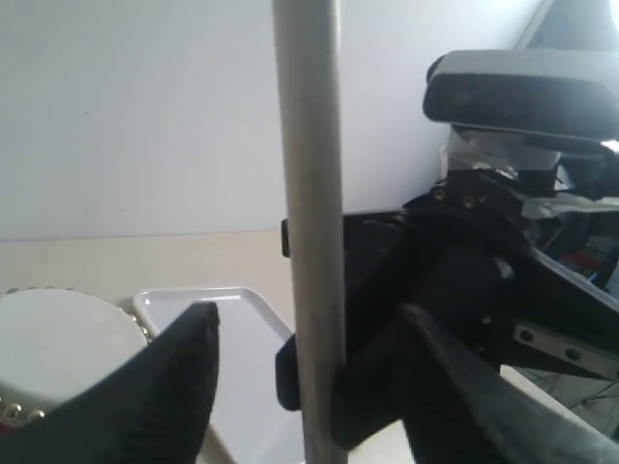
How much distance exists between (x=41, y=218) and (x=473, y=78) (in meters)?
0.548

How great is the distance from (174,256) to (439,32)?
0.645 m

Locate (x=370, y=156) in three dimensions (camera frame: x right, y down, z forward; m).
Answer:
(0.133, -0.114, 1.008)

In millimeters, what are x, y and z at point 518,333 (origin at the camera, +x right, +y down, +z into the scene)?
(70, 41, 159)

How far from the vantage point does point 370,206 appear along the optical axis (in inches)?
45.17

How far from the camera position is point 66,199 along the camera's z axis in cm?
57.9

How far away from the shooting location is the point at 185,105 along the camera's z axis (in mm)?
631

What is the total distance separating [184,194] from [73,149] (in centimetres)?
19.4

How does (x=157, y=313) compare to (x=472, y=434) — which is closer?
(x=472, y=434)

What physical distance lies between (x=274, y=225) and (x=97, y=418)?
2.919 ft

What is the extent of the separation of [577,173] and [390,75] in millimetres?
735

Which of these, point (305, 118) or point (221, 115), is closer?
point (305, 118)

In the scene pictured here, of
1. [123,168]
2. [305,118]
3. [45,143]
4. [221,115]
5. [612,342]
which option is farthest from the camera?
[221,115]

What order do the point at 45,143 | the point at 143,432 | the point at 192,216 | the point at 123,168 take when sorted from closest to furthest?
the point at 143,432 < the point at 45,143 < the point at 123,168 < the point at 192,216

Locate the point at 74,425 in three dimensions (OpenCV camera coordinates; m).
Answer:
(-0.032, 0.029, 0.065)

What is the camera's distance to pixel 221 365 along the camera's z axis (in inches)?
20.53

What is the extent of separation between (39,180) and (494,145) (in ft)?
1.692

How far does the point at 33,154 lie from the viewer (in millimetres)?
520

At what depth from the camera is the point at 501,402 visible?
7.5 centimetres

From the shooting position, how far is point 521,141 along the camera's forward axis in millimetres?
183

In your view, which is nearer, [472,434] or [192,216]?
[472,434]

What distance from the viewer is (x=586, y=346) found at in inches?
5.80

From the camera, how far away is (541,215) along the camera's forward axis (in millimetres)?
184
